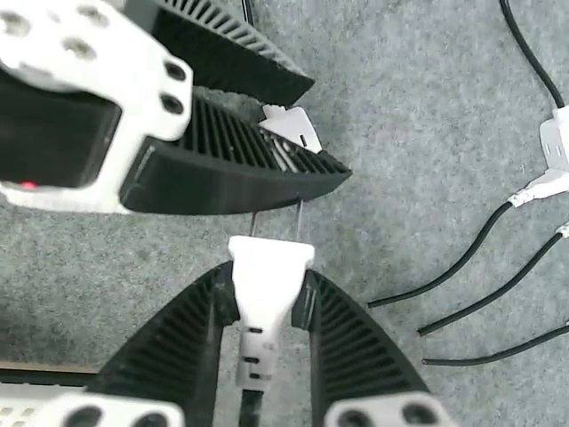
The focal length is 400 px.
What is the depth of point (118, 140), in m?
0.077
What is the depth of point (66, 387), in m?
0.229
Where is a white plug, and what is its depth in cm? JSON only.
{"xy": [266, 302], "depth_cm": 11.2}
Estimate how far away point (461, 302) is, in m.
0.293
